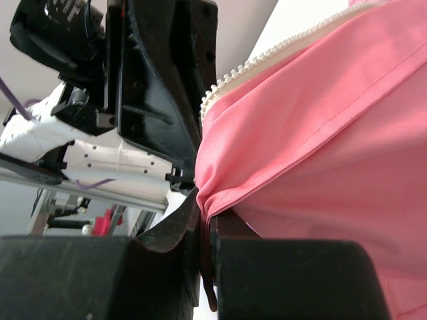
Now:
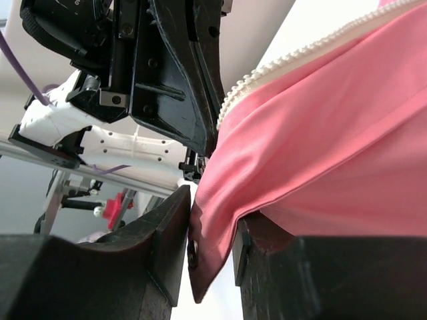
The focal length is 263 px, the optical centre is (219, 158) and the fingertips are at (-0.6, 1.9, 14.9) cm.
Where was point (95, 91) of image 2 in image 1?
[82, 104]
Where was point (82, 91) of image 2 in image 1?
[68, 105]
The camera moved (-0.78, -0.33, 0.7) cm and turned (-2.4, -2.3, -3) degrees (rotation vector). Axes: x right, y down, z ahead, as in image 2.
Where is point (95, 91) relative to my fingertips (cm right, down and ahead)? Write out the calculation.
In image 1: (82, 104)
Lens distortion: small
With the camera's turn undone = (82, 104) rotated by (2.4, 2.3, 3) degrees = (97, 87)
Shift in y = 87 - 91 = -4 px, too small to triangulate
Estimated depth ≈ 28.6 cm
Right of the camera ≈ -13.7 cm
Down from the camera ≈ -7.3 cm
Offset = (right, down, depth) - fingertips = (-13.7, -7.3, 28.6) - (-0.6, 1.9, 14.9) = (-13.1, -9.2, 13.7) cm
Between the fingers? no
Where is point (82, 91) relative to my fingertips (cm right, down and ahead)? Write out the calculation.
In image 1: (68, 105)
Lens distortion: small
With the camera's turn undone = (68, 105) rotated by (2.4, 2.3, 3) degrees = (84, 87)
Shift in y = 87 - 91 = -4 px, too small to triangulate
Estimated depth ≈ 29.4 cm
Right of the camera ≈ -15.5 cm
Down from the camera ≈ -7.5 cm
Offset = (right, down, depth) - fingertips = (-15.5, -7.5, 29.4) - (-0.6, 1.9, 14.9) = (-14.9, -9.4, 14.5) cm
Between the fingers? no
